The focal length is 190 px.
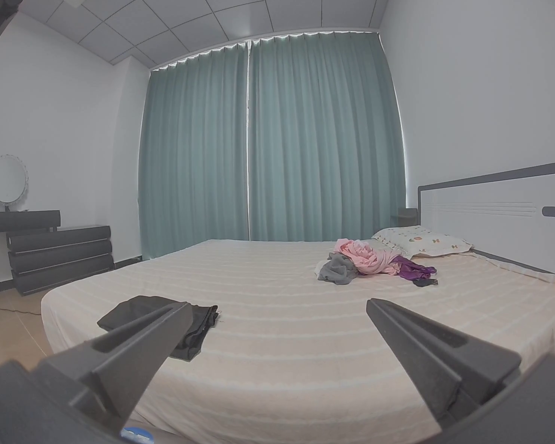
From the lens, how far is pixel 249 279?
0.818 metres

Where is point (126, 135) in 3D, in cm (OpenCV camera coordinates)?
(-200.6, -111.6, 200.9)

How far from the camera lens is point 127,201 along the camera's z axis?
213.9 centimetres

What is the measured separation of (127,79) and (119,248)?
228.6 centimetres

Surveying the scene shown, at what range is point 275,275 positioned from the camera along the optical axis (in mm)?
869

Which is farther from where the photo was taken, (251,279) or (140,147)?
(140,147)

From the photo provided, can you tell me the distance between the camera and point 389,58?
5.177ft

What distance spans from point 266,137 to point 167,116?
4.839 ft

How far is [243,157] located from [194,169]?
25.51 inches

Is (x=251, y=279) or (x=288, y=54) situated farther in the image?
(x=288, y=54)

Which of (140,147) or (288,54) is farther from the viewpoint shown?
(140,147)

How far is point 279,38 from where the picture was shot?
1.827m

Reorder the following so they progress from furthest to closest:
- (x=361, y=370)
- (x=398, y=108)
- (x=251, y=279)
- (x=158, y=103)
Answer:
1. (x=158, y=103)
2. (x=398, y=108)
3. (x=251, y=279)
4. (x=361, y=370)

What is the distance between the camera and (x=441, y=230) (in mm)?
1169

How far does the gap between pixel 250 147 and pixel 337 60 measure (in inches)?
57.83

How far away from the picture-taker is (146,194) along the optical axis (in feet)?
7.572

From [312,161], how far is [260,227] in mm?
892

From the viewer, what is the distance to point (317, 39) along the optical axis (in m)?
1.754

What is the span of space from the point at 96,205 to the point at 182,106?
174.1 centimetres

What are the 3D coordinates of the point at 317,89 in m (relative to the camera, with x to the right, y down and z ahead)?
(0.451, -1.449, 1.840)

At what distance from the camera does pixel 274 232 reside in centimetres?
206.6

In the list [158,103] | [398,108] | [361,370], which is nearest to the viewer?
[361,370]

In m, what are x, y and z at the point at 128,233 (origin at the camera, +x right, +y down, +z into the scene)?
(-1.956, 0.175, 2.166)
